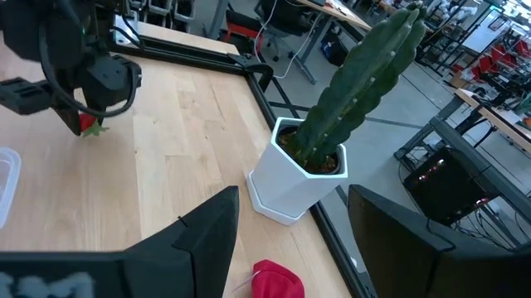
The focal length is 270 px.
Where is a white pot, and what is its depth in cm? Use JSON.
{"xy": [286, 189], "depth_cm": 40.5}
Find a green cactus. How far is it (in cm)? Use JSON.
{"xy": [380, 57], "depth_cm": 30.9}
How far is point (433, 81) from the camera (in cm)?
503.9
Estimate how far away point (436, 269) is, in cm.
5.7
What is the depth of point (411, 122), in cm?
371.5
